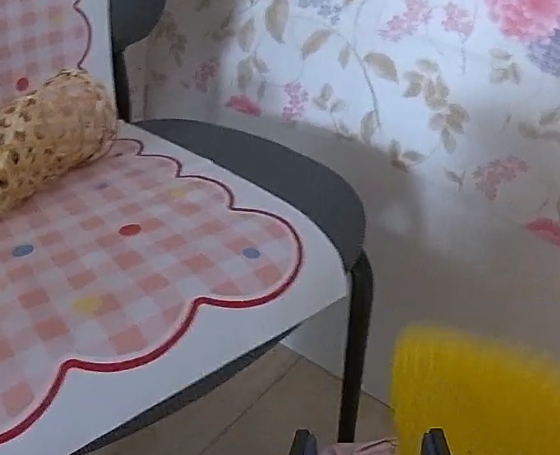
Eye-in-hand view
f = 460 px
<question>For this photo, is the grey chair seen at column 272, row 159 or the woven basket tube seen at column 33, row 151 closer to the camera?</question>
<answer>the woven basket tube</answer>
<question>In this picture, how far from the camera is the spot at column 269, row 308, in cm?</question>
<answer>24.8 centimetres</answer>
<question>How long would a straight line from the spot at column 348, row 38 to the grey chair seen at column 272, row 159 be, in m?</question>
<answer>0.283 metres</answer>
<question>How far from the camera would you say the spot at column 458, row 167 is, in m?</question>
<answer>0.541 metres</answer>
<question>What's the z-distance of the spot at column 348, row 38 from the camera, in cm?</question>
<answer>58.0 centimetres</answer>
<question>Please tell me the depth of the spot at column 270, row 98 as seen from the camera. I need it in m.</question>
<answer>0.686 metres</answer>
